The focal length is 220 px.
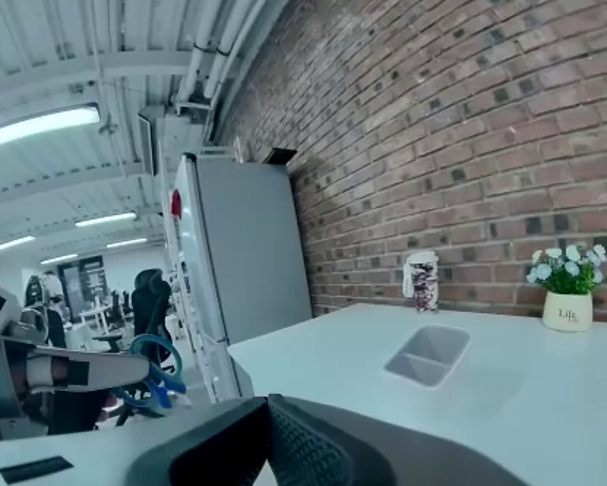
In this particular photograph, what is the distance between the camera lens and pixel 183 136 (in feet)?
7.050

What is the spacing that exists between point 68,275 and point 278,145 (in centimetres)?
423.9

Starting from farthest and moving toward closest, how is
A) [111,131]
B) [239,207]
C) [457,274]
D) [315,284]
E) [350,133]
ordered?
[111,131], [315,284], [239,207], [350,133], [457,274]

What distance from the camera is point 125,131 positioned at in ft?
6.757

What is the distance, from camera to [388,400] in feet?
0.919

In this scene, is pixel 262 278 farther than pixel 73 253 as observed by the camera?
No

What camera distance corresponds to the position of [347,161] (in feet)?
3.130

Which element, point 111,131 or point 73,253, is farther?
point 73,253

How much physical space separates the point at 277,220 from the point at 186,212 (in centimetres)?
43.8

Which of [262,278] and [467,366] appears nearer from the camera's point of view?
[467,366]

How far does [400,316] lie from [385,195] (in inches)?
17.11

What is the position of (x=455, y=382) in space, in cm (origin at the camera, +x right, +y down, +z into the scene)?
(25.6, 21.0, 28.4)

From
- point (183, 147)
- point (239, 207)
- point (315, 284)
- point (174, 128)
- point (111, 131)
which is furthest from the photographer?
point (183, 147)

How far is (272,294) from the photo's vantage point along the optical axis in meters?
1.028

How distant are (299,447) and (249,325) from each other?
0.947 m

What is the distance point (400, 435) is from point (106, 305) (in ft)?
14.970

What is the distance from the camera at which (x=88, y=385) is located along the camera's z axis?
100mm

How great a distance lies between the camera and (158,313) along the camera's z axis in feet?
4.099

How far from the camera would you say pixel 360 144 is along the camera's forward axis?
0.887m

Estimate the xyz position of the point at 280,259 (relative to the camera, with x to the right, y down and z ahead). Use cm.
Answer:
(-11.4, 8.2, 108.5)

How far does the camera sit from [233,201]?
989mm

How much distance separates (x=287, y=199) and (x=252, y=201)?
20.2 cm

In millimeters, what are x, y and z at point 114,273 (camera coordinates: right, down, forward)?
(-3298, 399, 3040)
